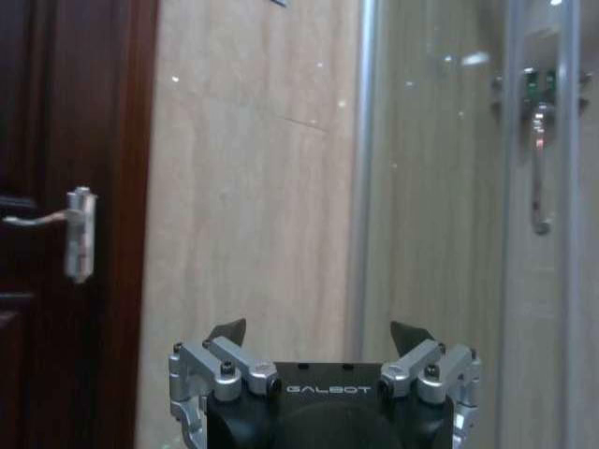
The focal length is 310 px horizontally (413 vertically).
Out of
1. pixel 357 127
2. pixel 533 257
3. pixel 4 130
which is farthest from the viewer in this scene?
pixel 357 127

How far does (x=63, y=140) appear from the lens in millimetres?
616

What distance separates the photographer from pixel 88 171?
2.088ft

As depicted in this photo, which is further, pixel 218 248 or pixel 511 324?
pixel 218 248

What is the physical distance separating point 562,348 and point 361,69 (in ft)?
2.109

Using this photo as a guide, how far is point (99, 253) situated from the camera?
63.8 centimetres

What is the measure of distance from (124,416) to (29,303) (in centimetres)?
25.4

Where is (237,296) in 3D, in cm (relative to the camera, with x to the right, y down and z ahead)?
(-15.3, 11.2, 68.9)

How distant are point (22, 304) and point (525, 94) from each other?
973mm

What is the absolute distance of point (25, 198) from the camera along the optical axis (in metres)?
0.591

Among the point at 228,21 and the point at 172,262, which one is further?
the point at 228,21

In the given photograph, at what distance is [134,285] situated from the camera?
578 millimetres

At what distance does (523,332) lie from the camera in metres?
0.498

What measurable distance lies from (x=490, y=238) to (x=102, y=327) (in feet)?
2.369

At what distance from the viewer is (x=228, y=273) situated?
68.0cm

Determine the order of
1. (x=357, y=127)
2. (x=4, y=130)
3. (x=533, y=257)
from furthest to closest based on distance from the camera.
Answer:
(x=357, y=127) → (x=4, y=130) → (x=533, y=257)

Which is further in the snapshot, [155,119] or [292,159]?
[292,159]

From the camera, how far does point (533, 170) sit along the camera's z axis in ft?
1.612

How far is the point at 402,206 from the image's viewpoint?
77.5cm

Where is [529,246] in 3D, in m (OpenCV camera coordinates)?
(0.368, 0.020, 0.499)

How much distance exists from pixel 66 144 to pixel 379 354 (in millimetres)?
788

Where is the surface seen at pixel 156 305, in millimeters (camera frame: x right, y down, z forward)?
(-299, 114, 612)

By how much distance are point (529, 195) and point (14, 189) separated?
930mm
